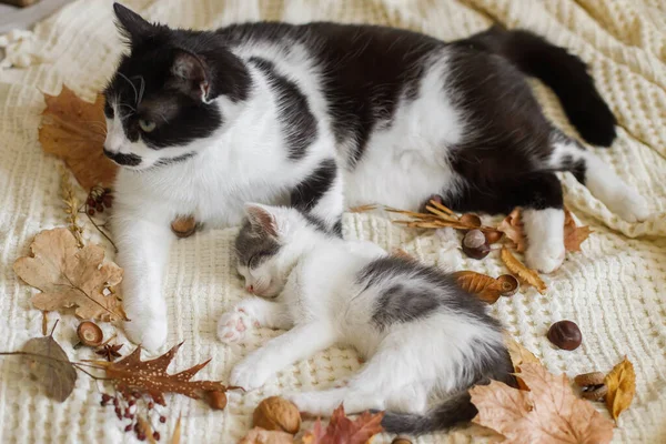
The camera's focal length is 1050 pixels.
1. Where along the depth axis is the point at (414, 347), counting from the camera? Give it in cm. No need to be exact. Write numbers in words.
Seventy-seven centimetres.
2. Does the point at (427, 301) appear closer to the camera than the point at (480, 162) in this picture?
Yep.
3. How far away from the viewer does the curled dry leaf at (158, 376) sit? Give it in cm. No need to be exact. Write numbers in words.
Seventy-six centimetres.
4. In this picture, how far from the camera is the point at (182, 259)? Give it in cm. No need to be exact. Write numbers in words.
Ninety-one centimetres.
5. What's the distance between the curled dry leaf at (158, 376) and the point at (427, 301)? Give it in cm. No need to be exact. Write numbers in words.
Twenty-one centimetres.
